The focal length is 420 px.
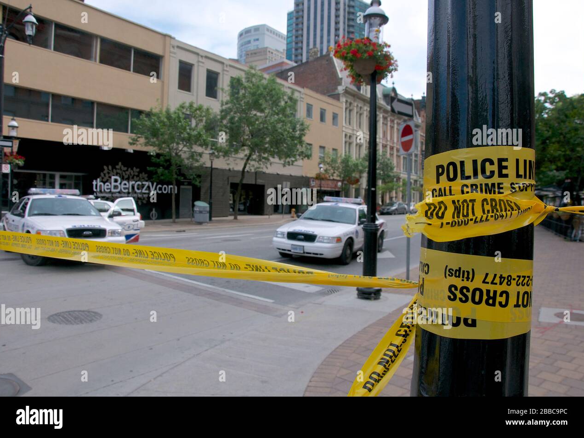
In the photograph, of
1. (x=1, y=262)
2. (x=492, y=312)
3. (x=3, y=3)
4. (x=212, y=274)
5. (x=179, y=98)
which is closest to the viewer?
(x=492, y=312)

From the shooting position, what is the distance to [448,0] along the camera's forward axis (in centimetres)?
163

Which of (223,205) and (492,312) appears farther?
(223,205)

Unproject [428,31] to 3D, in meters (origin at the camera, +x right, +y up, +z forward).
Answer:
(0.59, 0.81, 1.80)

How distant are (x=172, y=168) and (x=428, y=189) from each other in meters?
25.4

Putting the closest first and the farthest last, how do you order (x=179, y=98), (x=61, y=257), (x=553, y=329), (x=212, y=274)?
(x=212, y=274) → (x=61, y=257) → (x=553, y=329) → (x=179, y=98)

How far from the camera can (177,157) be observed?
25.3m

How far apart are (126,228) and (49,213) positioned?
3.83m

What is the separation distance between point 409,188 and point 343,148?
141 feet

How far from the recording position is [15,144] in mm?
21055

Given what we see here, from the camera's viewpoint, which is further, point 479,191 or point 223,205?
point 223,205

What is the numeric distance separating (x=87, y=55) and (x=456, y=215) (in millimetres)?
27968

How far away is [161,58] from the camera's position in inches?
1135

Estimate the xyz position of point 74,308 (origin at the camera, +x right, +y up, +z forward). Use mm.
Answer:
(-3300, -1361, 6311)

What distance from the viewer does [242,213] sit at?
37560 millimetres

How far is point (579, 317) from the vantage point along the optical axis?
6076 millimetres

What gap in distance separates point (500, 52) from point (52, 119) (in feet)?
85.5

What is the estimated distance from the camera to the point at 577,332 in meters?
5.30

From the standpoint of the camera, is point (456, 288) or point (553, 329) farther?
point (553, 329)

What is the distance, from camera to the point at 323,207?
12680mm

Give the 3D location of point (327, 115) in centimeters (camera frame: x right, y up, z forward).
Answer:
(389, 1137, 4575)

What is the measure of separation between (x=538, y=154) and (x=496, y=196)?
1121 inches

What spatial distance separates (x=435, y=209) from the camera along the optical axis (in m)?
1.63
